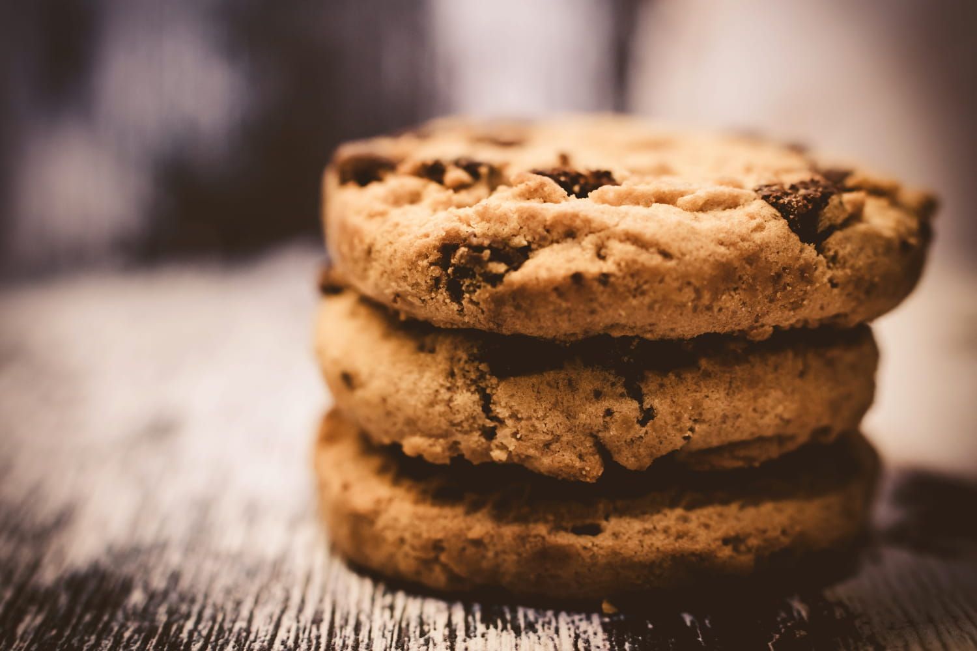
Relative to the camera, the middle cookie at pixel (x=589, y=392) sits at a depth of 12.1 centimetres.
Measured from the camera, the top cookie at pixel (x=617, y=232) is 11.5 centimetres away.
From where the picture was taken, the chocolate chunk at pixel (x=478, y=265) is about 11.7 centimetres away.
distance from the middle cookie at pixel (x=589, y=392) to the bottom cookie at pixel (x=585, y=520) is roughly 1.5 centimetres
Looking through the camera, the bottom cookie at pixel (x=585, y=520) is about 12.6 centimetres away.
From the viewpoint of this photo, the spot at (x=571, y=324) is 11.6 centimetres away.
The real-world distance between the top cookie at pixel (x=617, y=232) and the chocolate chunk at pixel (x=478, y=265) is approximately 1.5 centimetres.
